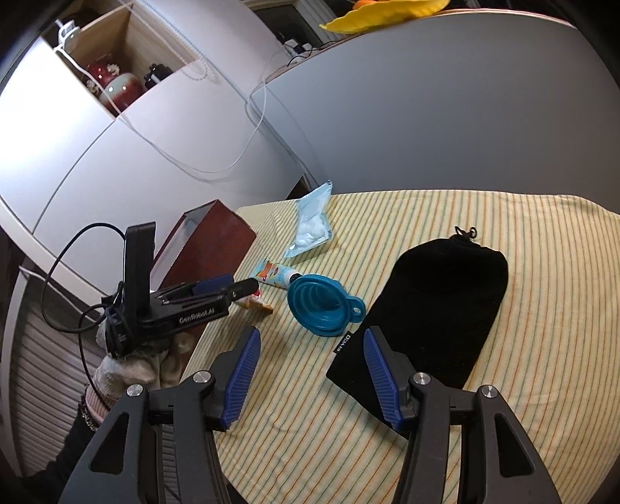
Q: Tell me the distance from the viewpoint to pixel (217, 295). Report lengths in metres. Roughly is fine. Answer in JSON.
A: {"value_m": 0.21}
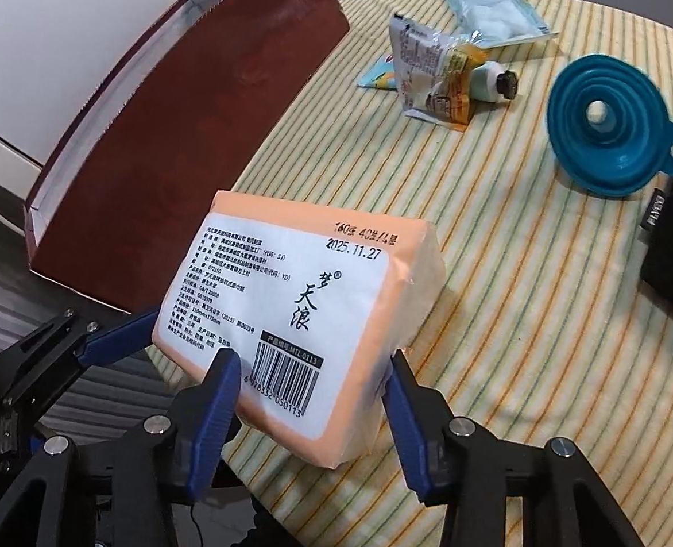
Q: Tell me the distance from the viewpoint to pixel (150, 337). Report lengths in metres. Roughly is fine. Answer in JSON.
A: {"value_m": 0.15}
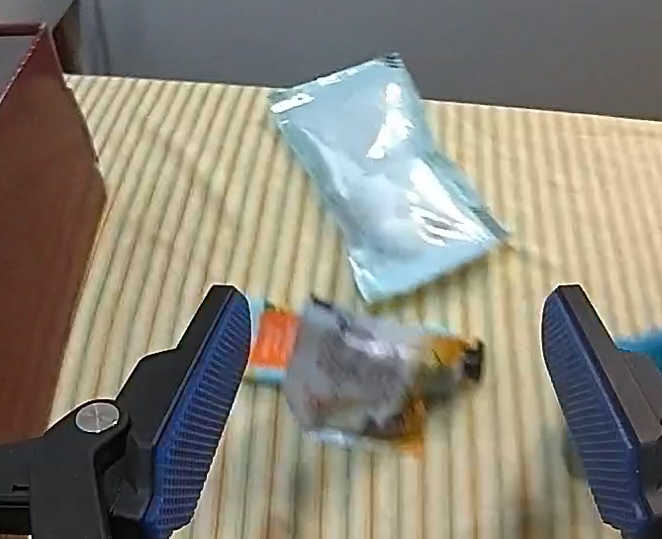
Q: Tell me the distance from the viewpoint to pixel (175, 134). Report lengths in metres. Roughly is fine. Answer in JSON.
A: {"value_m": 0.30}
